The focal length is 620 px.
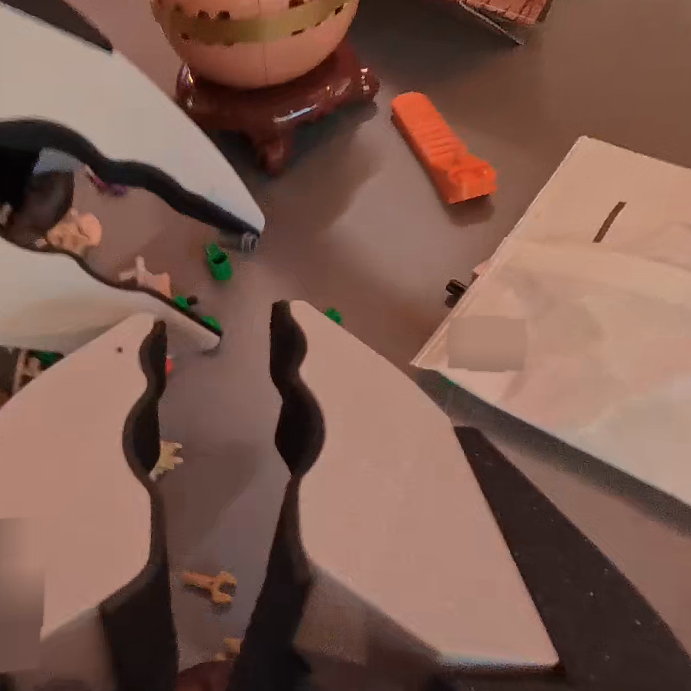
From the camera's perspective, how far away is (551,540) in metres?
0.08

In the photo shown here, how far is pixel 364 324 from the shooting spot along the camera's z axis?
0.21 metres

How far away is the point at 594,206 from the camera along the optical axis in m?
0.22

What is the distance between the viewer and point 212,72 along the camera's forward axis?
0.23m

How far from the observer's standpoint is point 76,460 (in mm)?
80

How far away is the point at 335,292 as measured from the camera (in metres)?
0.22

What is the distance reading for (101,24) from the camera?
1.123ft
